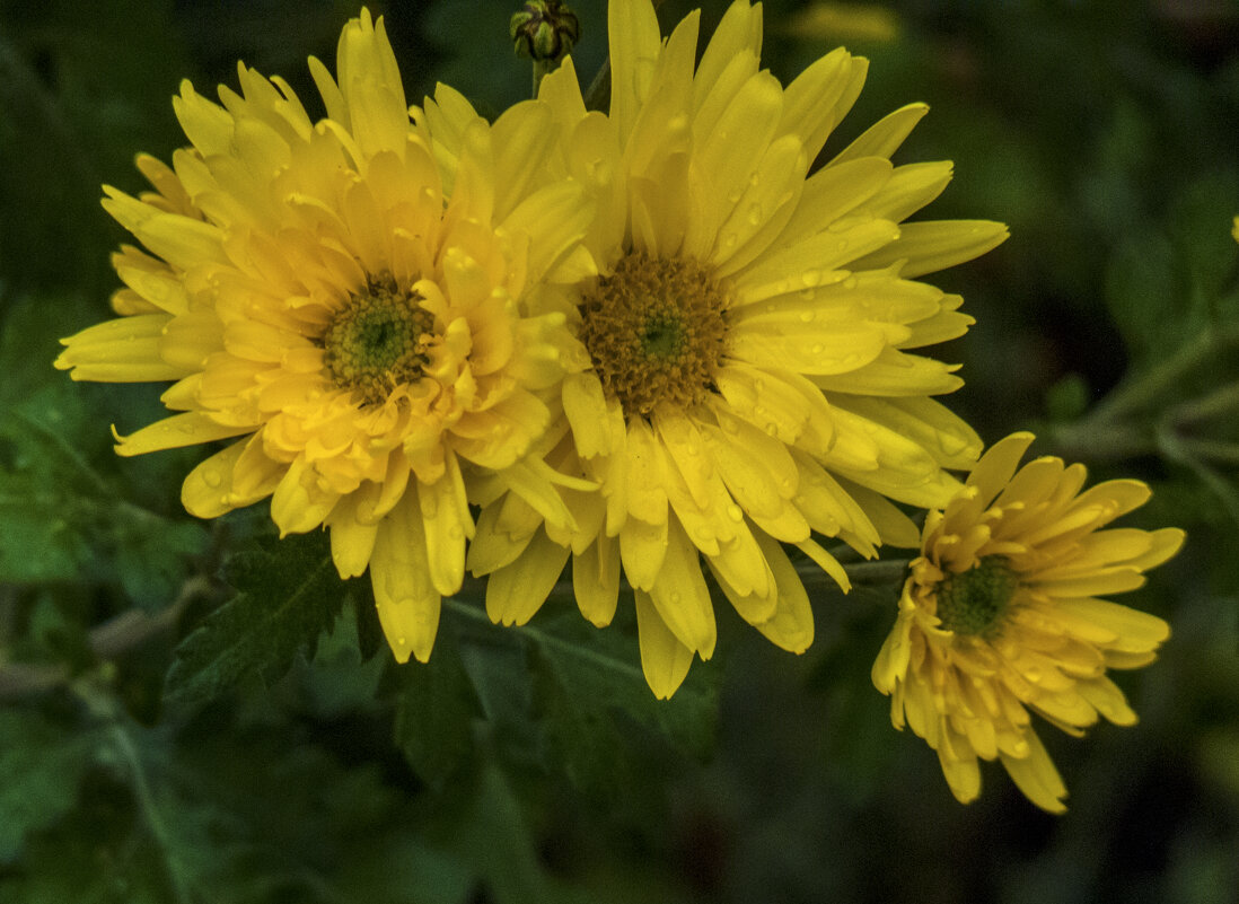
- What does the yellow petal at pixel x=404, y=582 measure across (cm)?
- around 0.6cm
